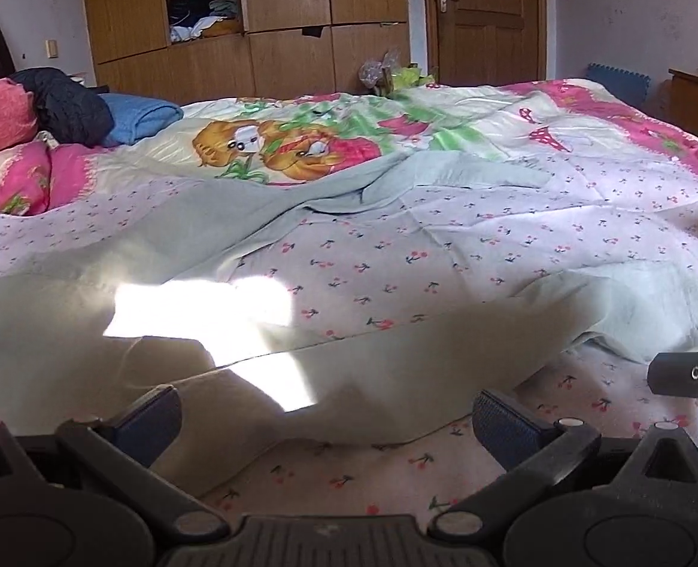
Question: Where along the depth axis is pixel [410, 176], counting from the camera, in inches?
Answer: 21.3 in

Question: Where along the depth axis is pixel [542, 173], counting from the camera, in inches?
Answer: 21.6 in

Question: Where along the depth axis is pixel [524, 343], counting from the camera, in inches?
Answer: 10.7 in

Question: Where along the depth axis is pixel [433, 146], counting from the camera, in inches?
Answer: 25.9 in

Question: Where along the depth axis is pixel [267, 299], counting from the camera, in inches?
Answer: 13.5 in

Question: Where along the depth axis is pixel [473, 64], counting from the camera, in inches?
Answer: 106.3 in

